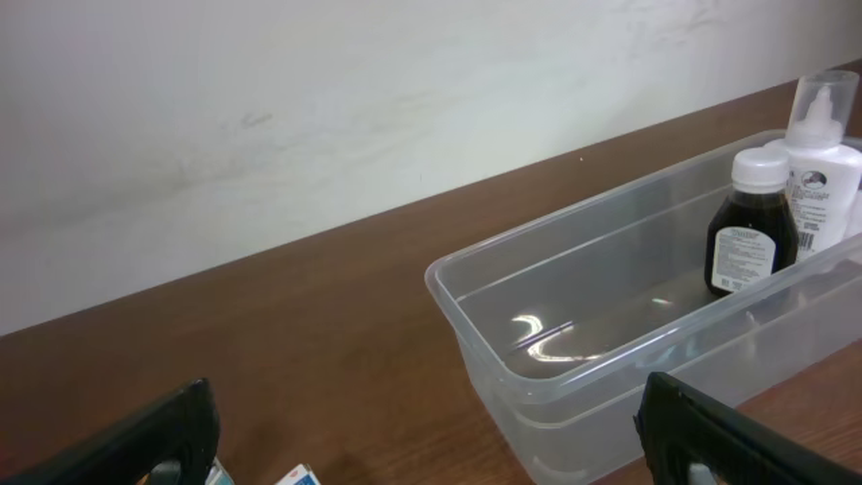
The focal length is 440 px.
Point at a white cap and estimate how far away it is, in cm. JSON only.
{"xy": [761, 166], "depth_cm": 27.7}
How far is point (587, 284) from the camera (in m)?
0.345
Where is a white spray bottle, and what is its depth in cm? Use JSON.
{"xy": [824, 160], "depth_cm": 29.9}
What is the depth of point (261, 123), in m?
0.545
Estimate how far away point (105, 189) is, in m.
0.528
